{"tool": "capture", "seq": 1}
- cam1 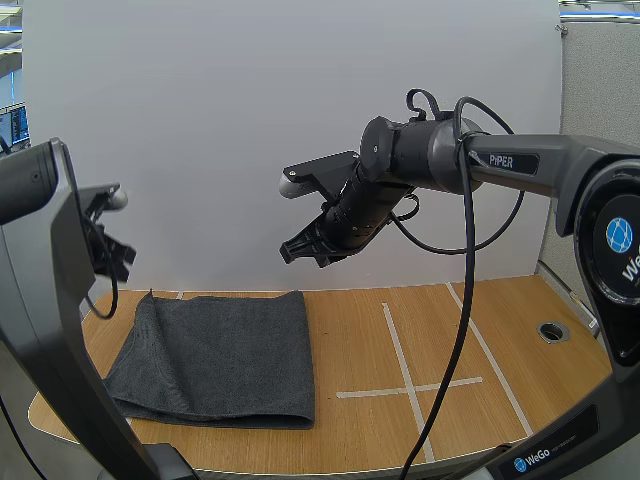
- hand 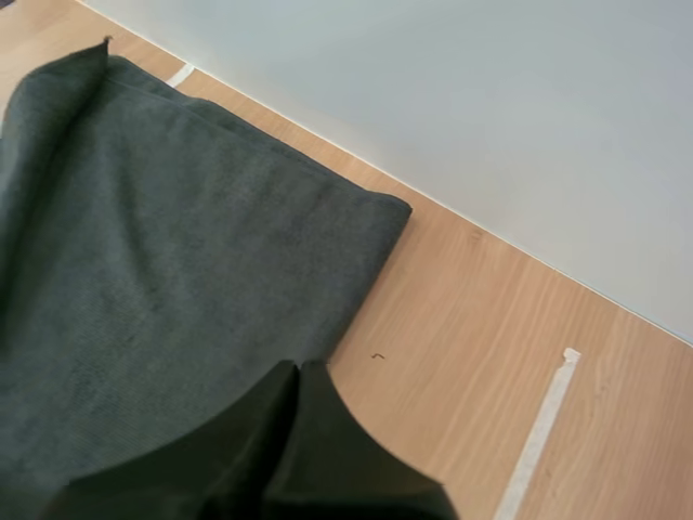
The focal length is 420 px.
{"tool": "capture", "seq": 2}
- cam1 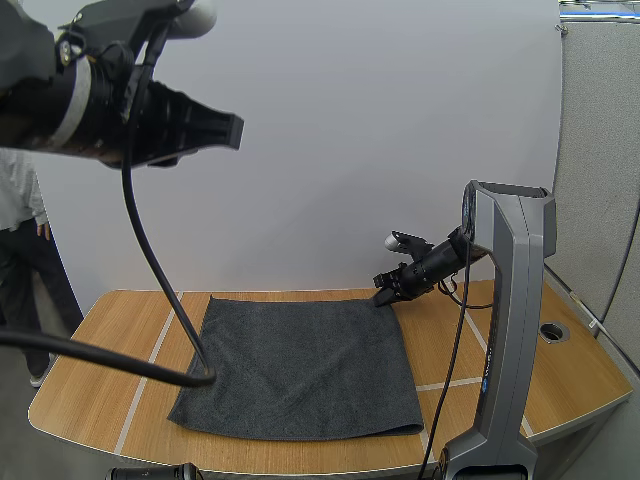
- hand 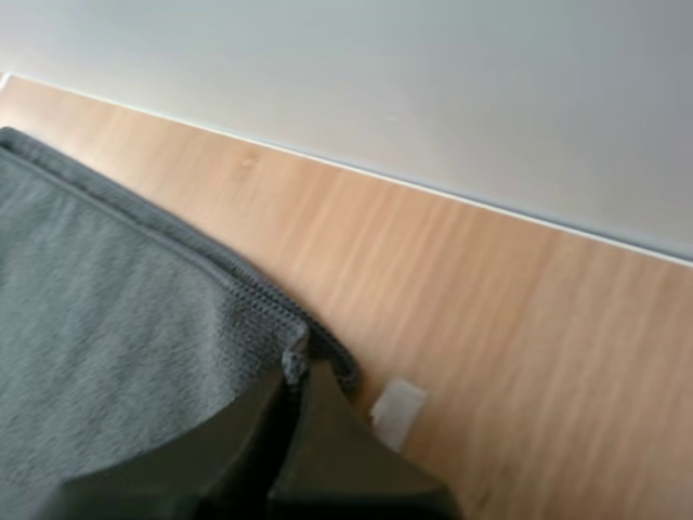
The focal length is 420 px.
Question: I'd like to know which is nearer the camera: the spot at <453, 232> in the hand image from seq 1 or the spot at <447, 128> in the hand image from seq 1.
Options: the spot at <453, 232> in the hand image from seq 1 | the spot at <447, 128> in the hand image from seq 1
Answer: the spot at <447, 128> in the hand image from seq 1

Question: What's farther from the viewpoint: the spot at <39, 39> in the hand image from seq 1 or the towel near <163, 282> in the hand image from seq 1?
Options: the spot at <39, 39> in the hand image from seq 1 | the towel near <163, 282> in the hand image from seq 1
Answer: the spot at <39, 39> in the hand image from seq 1

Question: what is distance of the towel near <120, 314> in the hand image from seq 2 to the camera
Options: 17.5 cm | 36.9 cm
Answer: 17.5 cm

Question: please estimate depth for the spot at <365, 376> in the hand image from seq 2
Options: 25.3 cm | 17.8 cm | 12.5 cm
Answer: 12.5 cm

